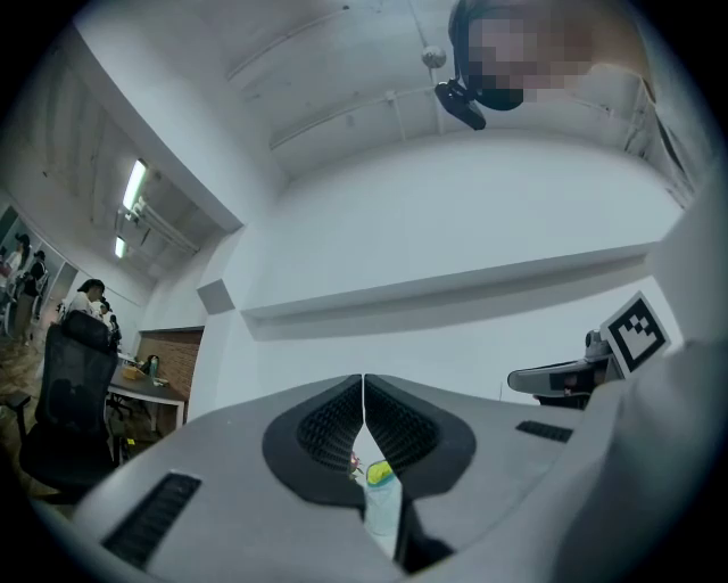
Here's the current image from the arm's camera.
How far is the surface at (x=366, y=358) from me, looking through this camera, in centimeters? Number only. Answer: 73.1
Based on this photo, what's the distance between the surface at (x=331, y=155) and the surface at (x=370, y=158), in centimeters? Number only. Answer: 48.9
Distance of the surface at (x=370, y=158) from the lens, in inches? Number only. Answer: 53.9
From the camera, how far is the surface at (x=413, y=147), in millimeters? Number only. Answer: 1257
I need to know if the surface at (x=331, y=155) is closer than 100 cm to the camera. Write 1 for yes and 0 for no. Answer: 0
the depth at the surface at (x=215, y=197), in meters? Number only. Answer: 0.900
